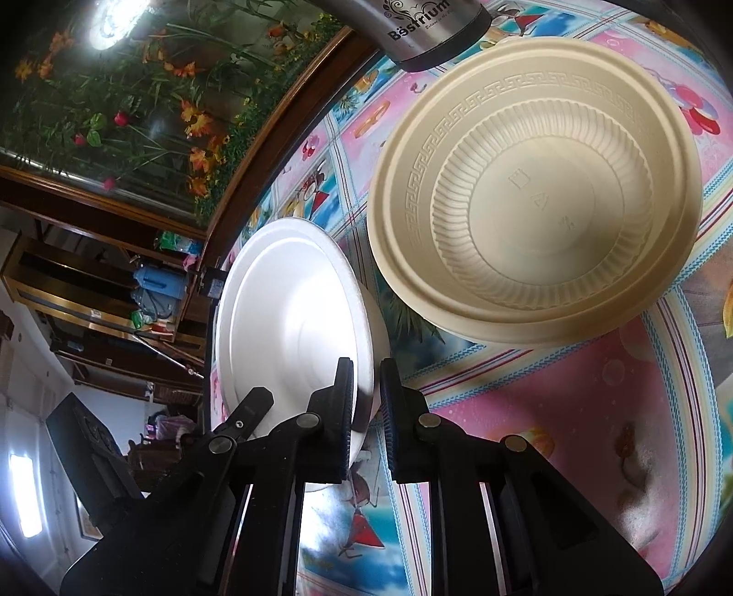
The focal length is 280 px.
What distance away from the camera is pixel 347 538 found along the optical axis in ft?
0.502

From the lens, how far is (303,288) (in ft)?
0.648

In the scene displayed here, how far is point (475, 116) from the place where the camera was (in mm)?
120

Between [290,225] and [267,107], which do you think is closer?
[290,225]

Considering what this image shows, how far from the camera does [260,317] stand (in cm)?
20.4

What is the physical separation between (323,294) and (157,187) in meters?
1.403

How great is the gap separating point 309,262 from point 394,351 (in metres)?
0.079

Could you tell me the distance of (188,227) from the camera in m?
1.229

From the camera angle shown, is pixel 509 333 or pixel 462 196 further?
pixel 462 196

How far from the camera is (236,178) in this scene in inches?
41.21

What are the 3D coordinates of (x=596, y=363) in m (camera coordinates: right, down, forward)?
(0.094, 0.026, 0.083)

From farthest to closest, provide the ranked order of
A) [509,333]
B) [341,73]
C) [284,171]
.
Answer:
[341,73], [284,171], [509,333]

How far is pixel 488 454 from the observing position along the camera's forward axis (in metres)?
0.066

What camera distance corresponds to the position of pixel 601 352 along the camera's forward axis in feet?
0.270

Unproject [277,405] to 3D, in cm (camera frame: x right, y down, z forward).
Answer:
(-6.2, 7.7, 19.1)

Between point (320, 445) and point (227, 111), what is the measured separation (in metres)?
1.227

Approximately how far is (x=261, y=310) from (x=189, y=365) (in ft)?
7.325

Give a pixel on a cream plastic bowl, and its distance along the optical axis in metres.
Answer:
[536,197], 0.118 metres
